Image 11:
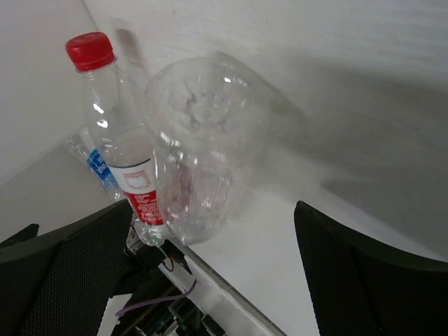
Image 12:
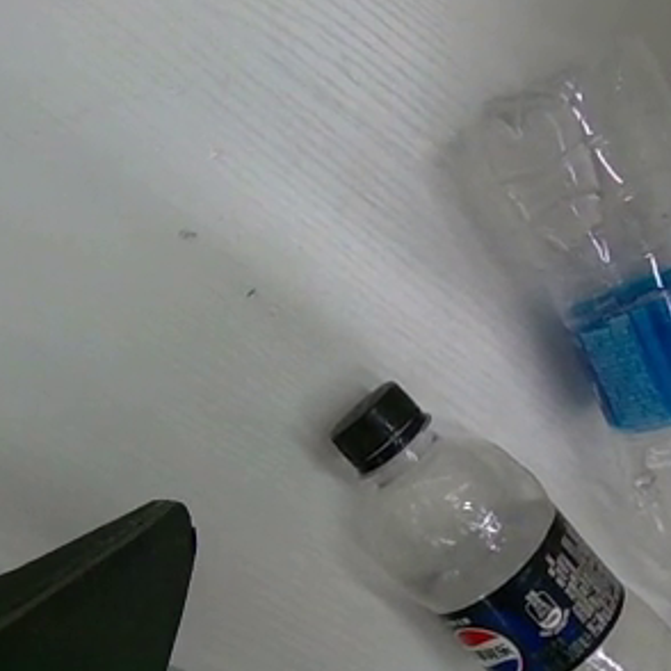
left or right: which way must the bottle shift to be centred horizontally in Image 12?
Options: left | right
left
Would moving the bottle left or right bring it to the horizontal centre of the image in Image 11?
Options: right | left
right
